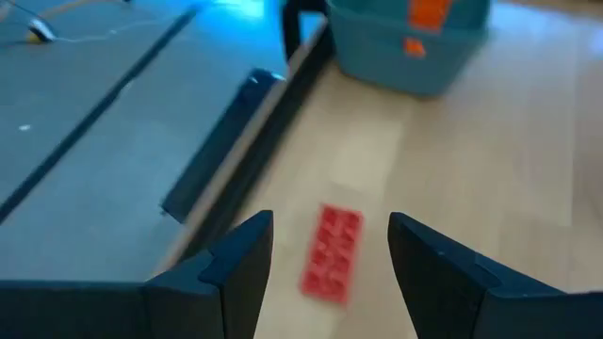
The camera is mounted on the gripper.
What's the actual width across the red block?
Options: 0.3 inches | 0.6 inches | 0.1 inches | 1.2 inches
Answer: 1.2 inches
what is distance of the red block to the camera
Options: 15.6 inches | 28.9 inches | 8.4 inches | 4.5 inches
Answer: 8.4 inches
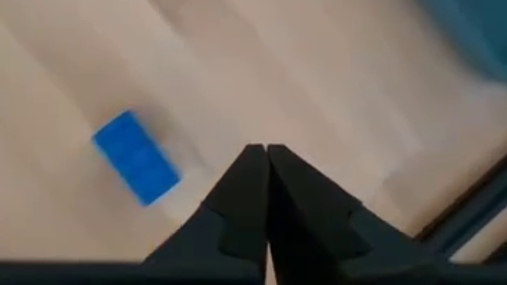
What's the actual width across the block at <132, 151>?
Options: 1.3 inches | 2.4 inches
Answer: 1.3 inches
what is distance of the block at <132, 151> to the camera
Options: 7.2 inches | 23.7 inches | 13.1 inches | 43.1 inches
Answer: 13.1 inches
